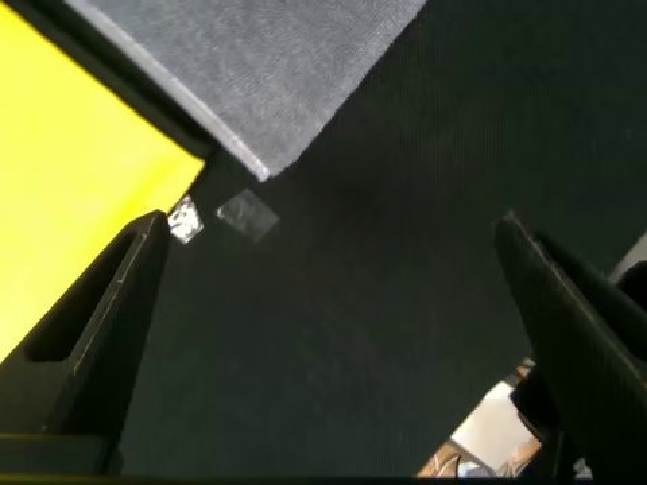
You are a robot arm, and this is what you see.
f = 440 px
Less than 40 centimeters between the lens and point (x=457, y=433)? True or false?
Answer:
true
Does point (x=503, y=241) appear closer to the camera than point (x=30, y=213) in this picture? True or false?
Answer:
true
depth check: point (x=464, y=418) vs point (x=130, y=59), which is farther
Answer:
point (x=464, y=418)
